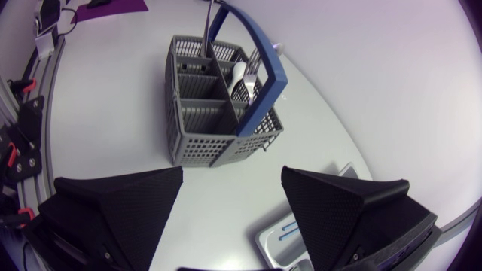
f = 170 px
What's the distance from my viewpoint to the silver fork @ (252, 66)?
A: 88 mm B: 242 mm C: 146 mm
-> B
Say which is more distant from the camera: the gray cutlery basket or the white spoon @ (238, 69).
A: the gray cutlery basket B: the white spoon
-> B
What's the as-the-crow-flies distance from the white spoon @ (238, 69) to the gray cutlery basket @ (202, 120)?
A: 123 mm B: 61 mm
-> A
